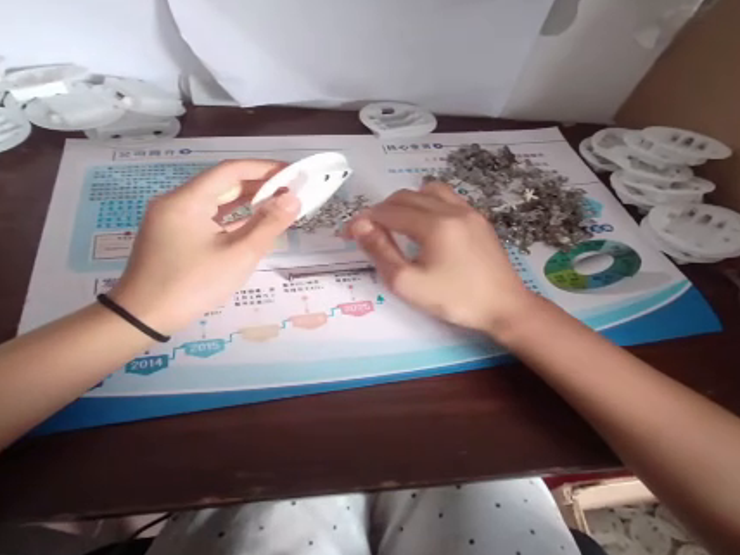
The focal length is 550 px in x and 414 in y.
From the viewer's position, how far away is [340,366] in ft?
1.029

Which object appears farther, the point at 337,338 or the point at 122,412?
the point at 337,338

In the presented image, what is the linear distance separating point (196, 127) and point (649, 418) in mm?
434

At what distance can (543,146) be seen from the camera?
482 mm

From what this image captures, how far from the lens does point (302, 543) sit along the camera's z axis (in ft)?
1.415

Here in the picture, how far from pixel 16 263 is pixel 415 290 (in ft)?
0.788

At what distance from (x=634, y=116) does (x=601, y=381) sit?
385 mm

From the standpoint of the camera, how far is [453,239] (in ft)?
0.947

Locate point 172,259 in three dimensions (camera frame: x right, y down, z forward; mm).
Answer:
(-92, -13, 271)

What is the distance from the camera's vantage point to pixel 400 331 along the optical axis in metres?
0.341

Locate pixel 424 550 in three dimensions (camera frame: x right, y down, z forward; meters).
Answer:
(0.044, 0.269, 0.452)

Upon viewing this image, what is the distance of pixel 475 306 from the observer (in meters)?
0.292

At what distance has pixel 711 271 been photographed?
39.9cm

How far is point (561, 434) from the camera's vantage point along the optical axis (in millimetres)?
316

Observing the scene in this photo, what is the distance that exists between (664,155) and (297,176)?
29.5cm

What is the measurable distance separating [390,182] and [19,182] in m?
0.262

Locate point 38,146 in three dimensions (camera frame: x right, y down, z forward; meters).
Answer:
(-0.250, -0.134, 0.427)

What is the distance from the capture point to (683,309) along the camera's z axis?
37.3cm

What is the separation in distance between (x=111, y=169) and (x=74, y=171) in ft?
0.076
